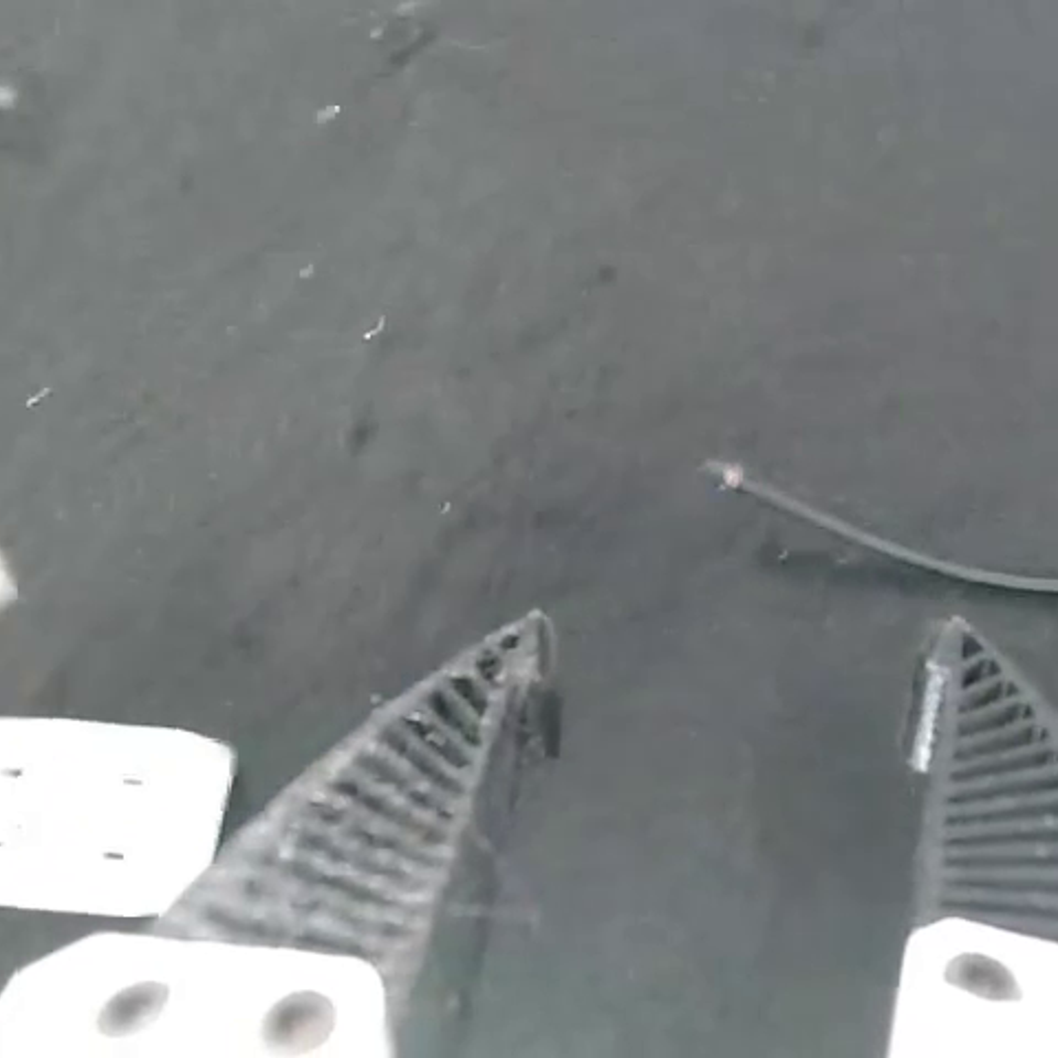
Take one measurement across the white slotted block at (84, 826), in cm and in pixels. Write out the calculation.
Real span ≈ 3.3 cm
Edge pixels: (77, 914), (93, 721)
Span in pixels = √((93 − 77)² + (914 − 721)²) = 194 px
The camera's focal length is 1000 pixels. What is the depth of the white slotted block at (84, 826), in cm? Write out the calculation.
Distance = focal length × real span ÷ span in pixels = 1000 × 3.3 ÷ 194 = 17.0 cm
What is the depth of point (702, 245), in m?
0.230
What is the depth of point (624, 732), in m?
0.193
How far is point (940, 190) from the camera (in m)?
0.235
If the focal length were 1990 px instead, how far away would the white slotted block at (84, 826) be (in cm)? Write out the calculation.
Distance = focal length × real span ÷ span in pixels = 1990 × 3.3 ÷ 194 = 33.9 cm
